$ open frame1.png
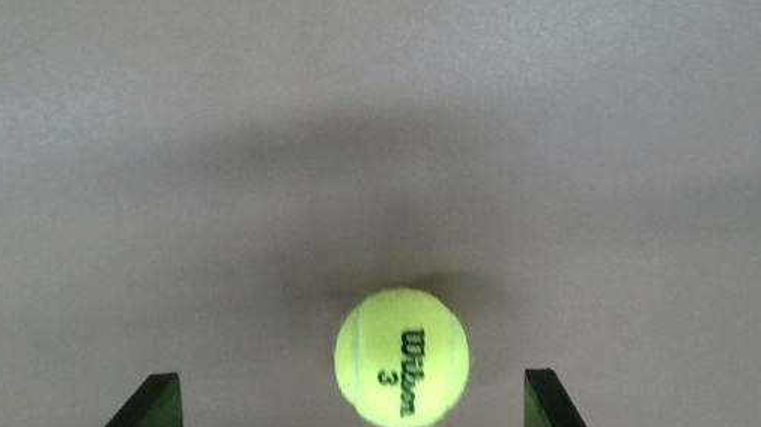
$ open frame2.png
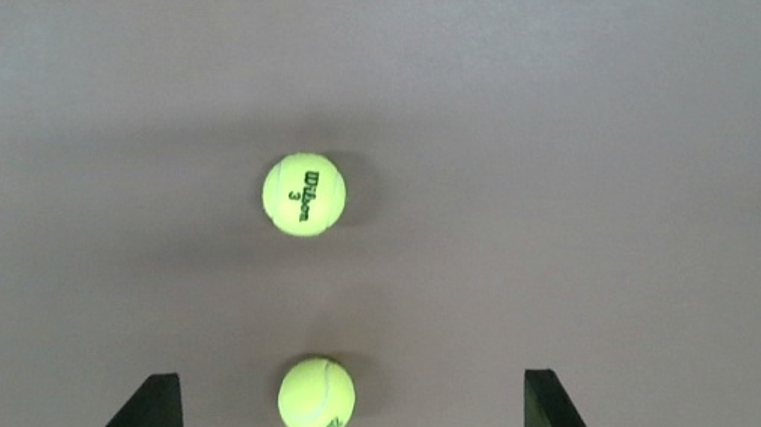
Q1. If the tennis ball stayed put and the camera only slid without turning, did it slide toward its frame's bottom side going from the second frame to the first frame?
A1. no

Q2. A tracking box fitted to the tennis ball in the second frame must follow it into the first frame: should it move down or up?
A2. down

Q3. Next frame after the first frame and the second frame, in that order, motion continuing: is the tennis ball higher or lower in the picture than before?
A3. higher

